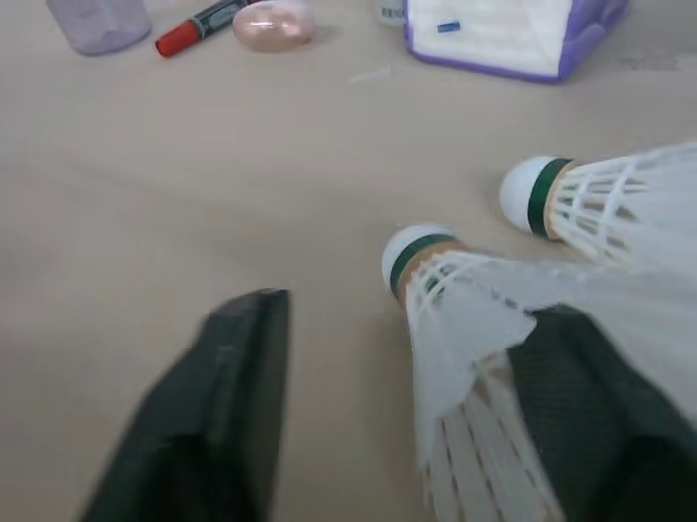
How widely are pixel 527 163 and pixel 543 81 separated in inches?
4.00

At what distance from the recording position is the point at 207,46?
33.0cm

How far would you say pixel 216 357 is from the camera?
0.212 feet

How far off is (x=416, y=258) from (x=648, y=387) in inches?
2.74

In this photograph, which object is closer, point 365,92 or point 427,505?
point 427,505

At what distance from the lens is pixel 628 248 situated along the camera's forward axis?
10.8 cm

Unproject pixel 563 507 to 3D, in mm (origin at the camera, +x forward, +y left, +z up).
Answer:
(71, -36, -41)

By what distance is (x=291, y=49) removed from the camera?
0.986 ft

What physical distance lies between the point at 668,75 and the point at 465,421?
208mm

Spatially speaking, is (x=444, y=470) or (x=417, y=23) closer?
(x=444, y=470)

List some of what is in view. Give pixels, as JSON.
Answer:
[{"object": "shuttlecock", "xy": [457, 299]}]

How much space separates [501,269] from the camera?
4.28 inches

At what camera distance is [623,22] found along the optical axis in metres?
0.248

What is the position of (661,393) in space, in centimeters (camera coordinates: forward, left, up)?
(6.3, -4.6, -1.9)

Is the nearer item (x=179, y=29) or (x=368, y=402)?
(x=368, y=402)

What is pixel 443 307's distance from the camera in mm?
102

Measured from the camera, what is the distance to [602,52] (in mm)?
228

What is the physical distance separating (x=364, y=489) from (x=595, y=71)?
22.9cm
